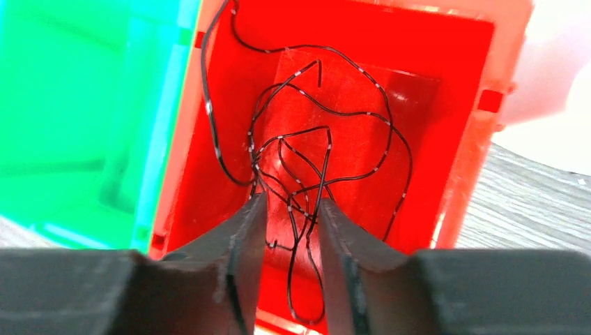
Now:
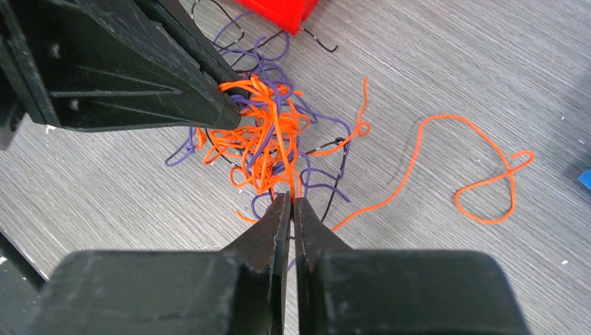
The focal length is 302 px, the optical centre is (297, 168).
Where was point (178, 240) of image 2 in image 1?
out of view
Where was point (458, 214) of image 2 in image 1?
out of view
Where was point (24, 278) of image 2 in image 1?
out of view
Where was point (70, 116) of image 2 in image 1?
moved
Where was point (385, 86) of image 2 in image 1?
out of view
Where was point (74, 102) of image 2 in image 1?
out of view
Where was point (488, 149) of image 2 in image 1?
out of view
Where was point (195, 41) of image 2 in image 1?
moved
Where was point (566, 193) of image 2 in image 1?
out of view
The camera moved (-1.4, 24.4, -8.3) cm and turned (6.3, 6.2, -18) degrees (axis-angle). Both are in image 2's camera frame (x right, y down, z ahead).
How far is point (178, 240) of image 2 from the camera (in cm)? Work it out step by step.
In image 1: out of view, so can't triangulate
Depth by eye: about 25.4 cm
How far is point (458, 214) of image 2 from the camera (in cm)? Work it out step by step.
In image 1: out of view, so can't triangulate
Depth by eye: about 23.0 cm
